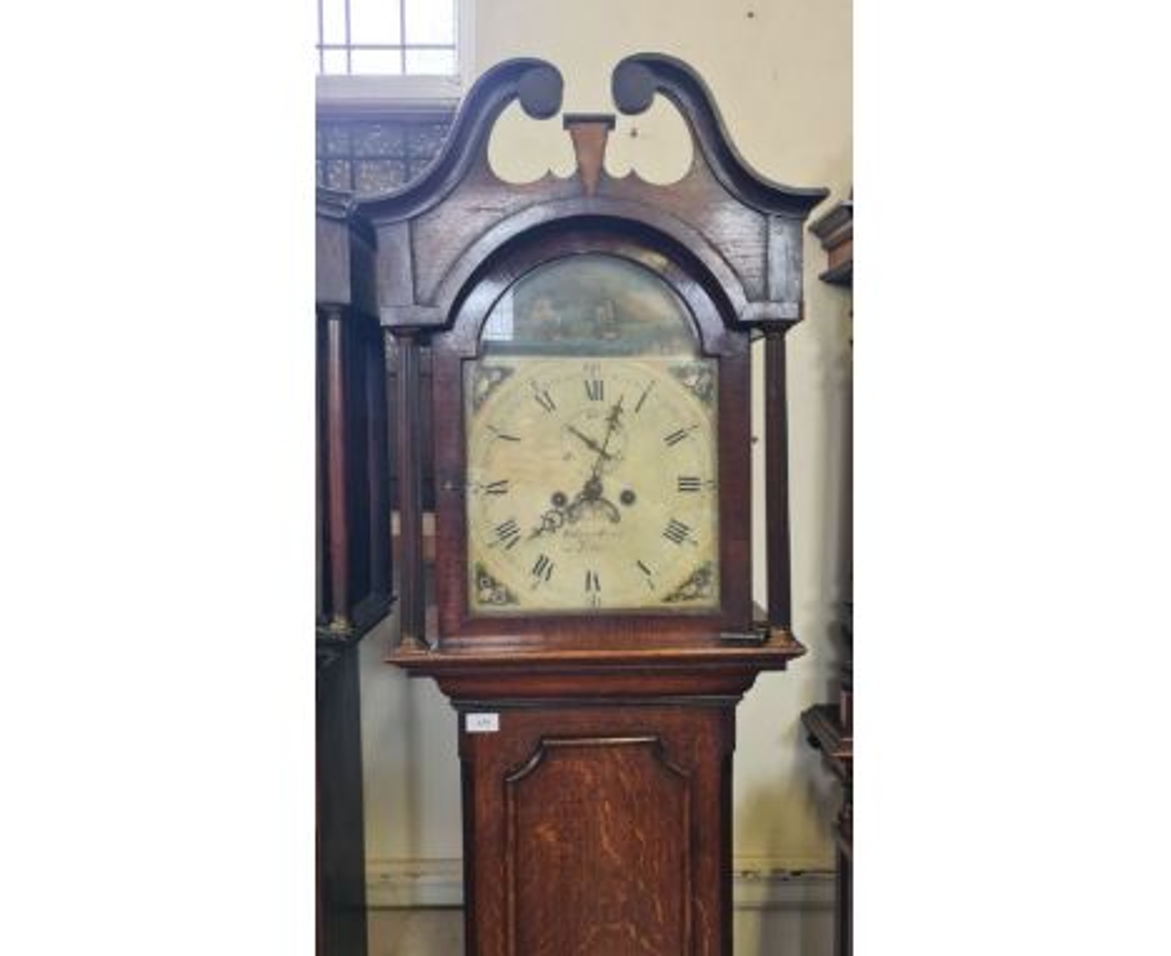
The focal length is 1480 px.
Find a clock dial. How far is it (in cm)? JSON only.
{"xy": [591, 484], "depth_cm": 186.4}
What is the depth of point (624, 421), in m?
1.860
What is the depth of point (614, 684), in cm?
186.6
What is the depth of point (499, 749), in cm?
189.0
